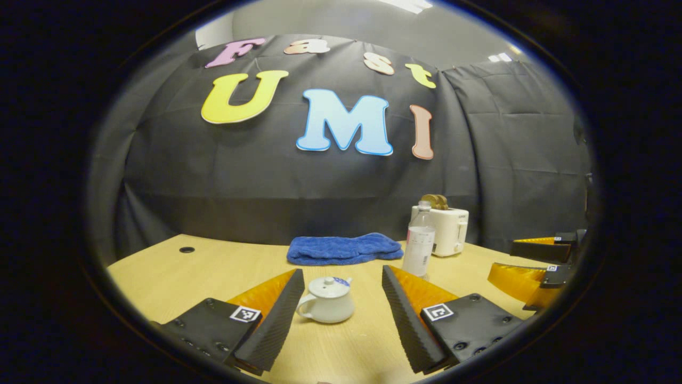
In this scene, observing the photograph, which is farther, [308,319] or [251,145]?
[251,145]

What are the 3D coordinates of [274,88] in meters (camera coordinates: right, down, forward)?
(-0.271, -0.504, 0.525)

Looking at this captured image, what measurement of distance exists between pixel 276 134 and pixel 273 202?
0.282 meters

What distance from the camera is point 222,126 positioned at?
475 mm

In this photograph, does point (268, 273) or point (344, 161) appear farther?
point (344, 161)

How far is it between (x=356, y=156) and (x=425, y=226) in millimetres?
407

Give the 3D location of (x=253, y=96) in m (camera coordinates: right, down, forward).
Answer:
(-0.345, -0.450, 0.500)

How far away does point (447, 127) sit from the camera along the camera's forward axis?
2.441 feet

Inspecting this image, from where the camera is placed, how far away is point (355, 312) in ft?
0.786

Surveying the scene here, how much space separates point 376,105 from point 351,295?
793mm

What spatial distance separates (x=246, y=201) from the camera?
530 millimetres

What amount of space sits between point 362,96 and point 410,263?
74.3 cm

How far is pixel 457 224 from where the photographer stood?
466 mm

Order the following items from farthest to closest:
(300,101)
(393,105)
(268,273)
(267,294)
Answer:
(393,105)
(300,101)
(268,273)
(267,294)

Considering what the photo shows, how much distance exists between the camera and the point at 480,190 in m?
0.724

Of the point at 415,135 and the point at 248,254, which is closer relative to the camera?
the point at 248,254

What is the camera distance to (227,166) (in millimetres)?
501

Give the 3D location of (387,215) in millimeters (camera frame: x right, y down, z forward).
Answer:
(193, 86, 680)

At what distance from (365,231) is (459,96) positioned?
3.846 feet

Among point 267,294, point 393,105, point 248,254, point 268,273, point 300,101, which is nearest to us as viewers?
point 267,294

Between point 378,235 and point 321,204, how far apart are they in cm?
26.2

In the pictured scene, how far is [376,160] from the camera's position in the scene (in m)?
0.655

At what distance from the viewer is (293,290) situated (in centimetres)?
10.6
